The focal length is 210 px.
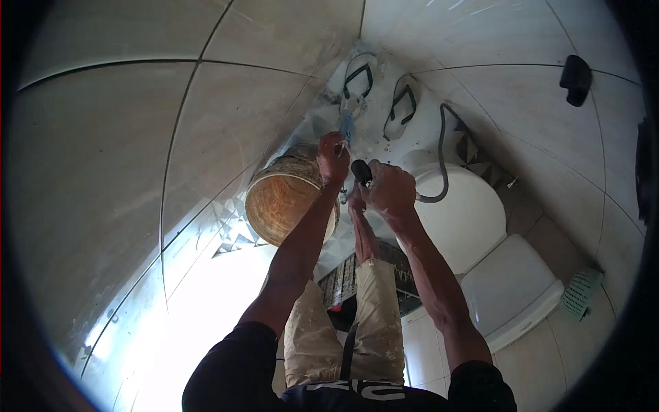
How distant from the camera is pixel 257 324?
0.735 feet

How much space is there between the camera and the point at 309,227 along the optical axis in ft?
1.273

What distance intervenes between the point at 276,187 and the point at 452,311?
811mm

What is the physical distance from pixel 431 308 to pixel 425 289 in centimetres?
4.6

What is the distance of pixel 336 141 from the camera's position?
1.621 ft

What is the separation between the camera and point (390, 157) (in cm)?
89.8

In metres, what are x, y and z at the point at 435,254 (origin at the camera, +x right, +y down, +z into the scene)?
(0.184, 0.142, 0.315)

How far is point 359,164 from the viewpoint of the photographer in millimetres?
395

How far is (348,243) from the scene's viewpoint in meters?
1.146

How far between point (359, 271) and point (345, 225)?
1.613 ft

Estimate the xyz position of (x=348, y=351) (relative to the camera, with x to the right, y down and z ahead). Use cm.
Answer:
(4.6, 43.2, 37.2)

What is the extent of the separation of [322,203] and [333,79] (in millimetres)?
563

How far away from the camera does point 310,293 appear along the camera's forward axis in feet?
2.073

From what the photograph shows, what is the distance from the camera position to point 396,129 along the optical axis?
84.4 centimetres

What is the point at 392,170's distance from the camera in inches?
13.56

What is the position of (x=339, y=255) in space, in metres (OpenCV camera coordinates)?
(0.055, 0.482, 1.169)

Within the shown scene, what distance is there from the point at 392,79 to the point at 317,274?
3.929ft
